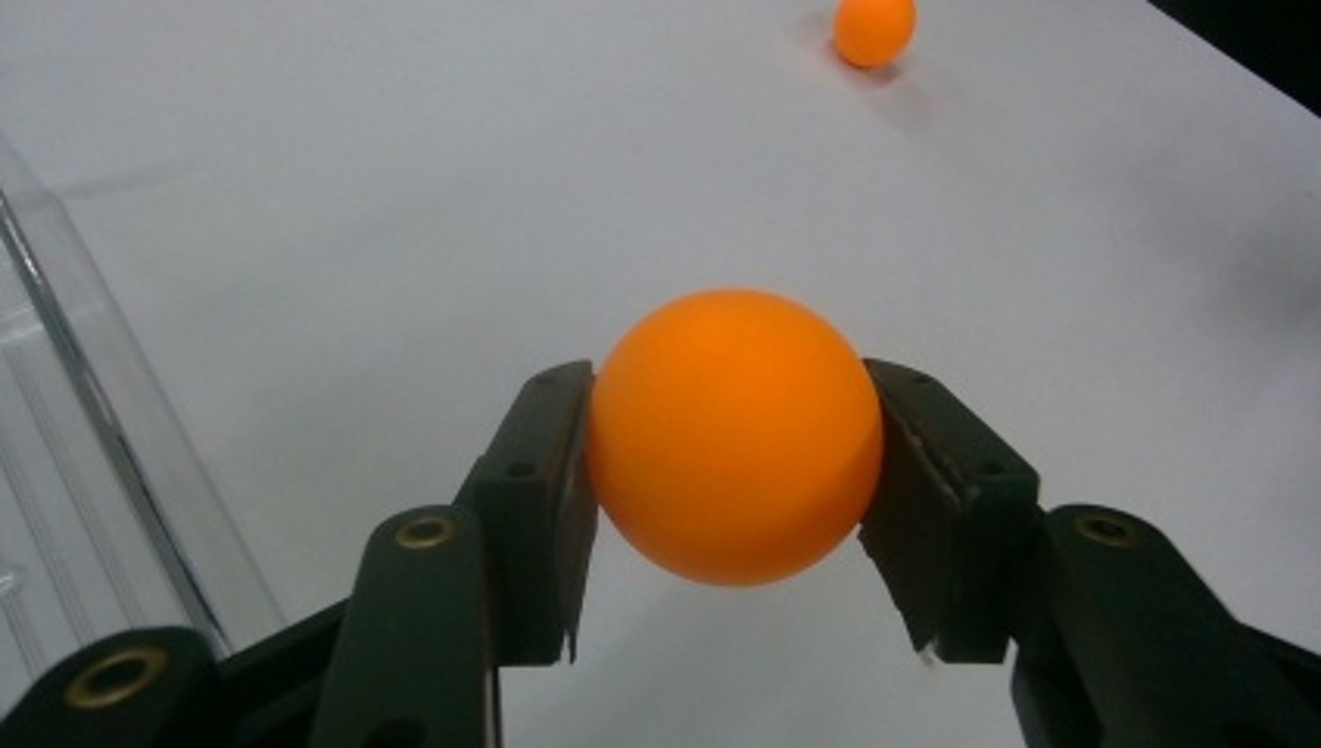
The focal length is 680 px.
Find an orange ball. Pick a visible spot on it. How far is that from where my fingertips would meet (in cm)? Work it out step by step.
Where the fingertips would meet: at (718, 419), depth ≈ 11.4 cm
Orange ball: at (736, 403), depth ≈ 7.0 cm
Forward = object depth - fingertip depth = 7.0 - 11.4 = -4.4 cm
Right of the fingertips ≈ -0.2 cm
Down from the fingertips ≈ -0.4 cm
Distance = √(forward² + right² + down²) = √((-4.4)² + (-0.2)² + (-0.4)²) = 4.4 cm
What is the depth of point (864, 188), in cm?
30.7
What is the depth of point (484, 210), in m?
0.26
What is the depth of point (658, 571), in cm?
20.6
